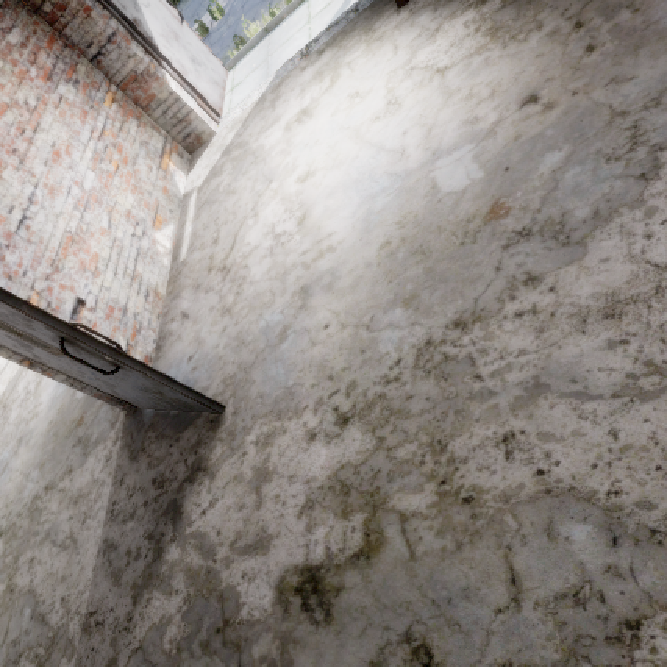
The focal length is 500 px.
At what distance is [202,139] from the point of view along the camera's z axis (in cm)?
661

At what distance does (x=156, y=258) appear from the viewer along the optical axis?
5407 mm

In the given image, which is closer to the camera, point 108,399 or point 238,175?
point 108,399

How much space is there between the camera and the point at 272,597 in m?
2.72

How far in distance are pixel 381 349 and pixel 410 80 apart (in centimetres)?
255

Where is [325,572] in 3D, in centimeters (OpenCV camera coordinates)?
(-5, 129, 261)

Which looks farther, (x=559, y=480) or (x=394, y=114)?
(x=394, y=114)

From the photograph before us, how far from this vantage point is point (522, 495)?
89.5 inches

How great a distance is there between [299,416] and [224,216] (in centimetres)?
287

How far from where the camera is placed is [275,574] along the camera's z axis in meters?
2.78

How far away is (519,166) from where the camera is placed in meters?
3.24

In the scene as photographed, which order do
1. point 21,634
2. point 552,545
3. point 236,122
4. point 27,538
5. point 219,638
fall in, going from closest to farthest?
point 552,545 < point 219,638 < point 21,634 < point 27,538 < point 236,122

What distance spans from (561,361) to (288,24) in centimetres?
1013

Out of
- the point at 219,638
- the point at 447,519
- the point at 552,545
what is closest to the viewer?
the point at 552,545

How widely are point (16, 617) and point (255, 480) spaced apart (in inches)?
116

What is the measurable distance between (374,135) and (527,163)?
1.53 meters

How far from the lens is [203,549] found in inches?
126

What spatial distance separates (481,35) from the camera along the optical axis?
4116 mm

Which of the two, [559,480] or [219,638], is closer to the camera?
[559,480]

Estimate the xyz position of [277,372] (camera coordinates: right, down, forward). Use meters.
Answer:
(-0.43, 0.29, 3.62)

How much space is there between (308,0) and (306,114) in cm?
645

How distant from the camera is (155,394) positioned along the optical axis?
3748mm

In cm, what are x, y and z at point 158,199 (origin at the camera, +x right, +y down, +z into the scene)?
(-209, -157, 583)
